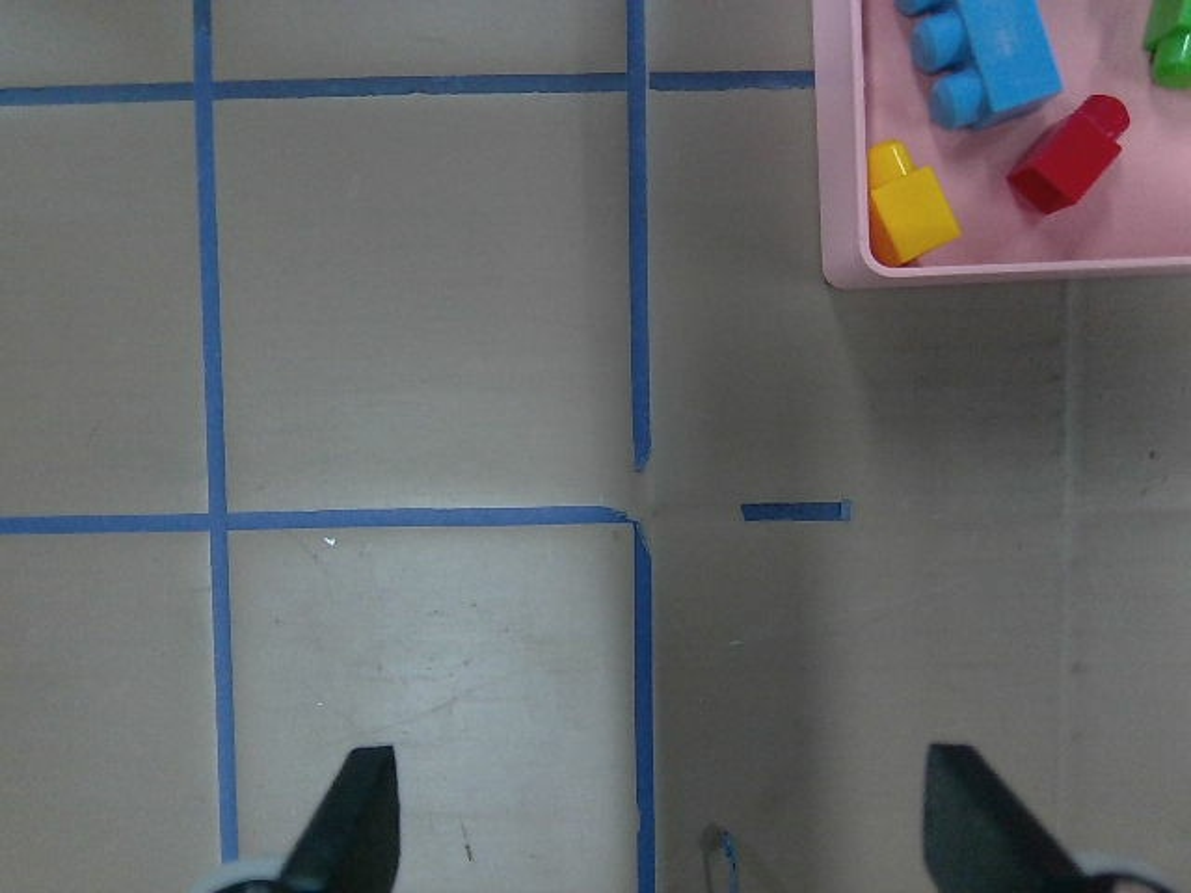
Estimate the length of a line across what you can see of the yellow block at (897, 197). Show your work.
Real size ≈ 5.8 cm
Endpoints: (874, 147), (923, 254)
Apparent size = √((923 − 874)² + (254 − 147)²) = 118 px
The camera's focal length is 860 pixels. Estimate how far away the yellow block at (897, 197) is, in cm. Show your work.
Depth = focal length × real size ÷ apparent size = 860 × 5.8 ÷ 118 = 42.3 cm
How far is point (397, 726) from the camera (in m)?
0.494
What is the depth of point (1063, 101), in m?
0.473
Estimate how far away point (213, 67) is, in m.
0.478
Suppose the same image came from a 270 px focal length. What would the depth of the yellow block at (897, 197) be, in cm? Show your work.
Depth = focal length × real size ÷ apparent size = 270 × 5.8 ÷ 118 = 13.3 cm
